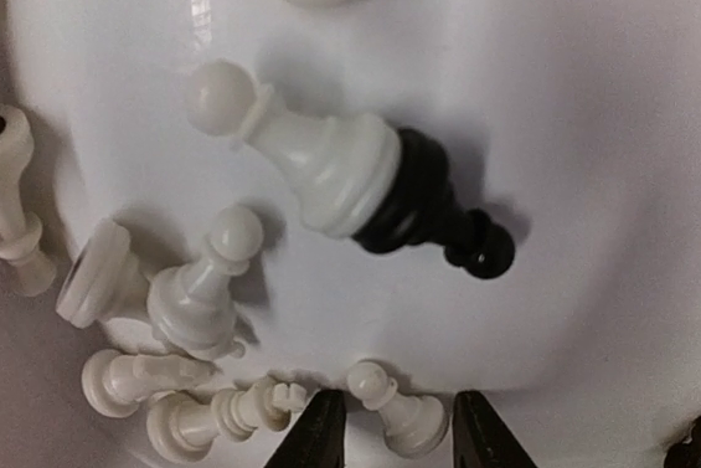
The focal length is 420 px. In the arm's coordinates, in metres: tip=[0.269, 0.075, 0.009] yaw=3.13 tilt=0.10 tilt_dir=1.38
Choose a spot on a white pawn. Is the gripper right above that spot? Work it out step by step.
White pawn: pixel (415, 420)
Where the gripper would land: (399, 413)
Error right in the picture ~ 0.004 m
Error up in the picture ~ 0.005 m
Picture right, in the arm's axes = (cos(yaw), sin(yaw)) = (cos(3.13), sin(3.13)) = (-1.000, 0.012)
Picture up, in the arm's axes = (-sin(yaw), cos(yaw)) = (-0.012, -1.000)
Move = error right * picture right + error up * picture up = 0.004 * (-1.000, 0.012) + 0.005 * (-0.012, -1.000) = (-0.004, -0.005) m
Goal = tip + move = (0.269, 0.075) + (-0.004, -0.005) = (0.265, 0.070) m
Length of the move = sqrt((-0.004)**2 + (-0.005)**2) = 0.006 m
Lined up (within 0.02 m)? 0.006 < 0.02, so yes
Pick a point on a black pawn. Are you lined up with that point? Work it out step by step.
Black pawn: pixel (419, 212)
Where the gripper would land: (399, 413)
Error right in the picture ~ 0.003 m
Error up in the picture ~ 0.067 m
Picture right, in the arm's axes = (cos(yaw), sin(yaw)) = (cos(3.13), sin(3.13)) = (-1.000, 0.012)
Picture up, in the arm's axes = (-sin(yaw), cos(yaw)) = (-0.012, -1.000)
Move = error right * picture right + error up * picture up = 0.003 * (-1.000, 0.012) + 0.067 * (-0.012, -1.000) = (-0.004, -0.067) m
Goal = tip + move = (0.269, 0.075) + (-0.004, -0.067) = (0.265, 0.008) m
Length of the move = sqrt((-0.004)**2 + (-0.067)**2) = 0.067 m
Lined up (within 0.02 m)? 0.067 >= 0.02, so no
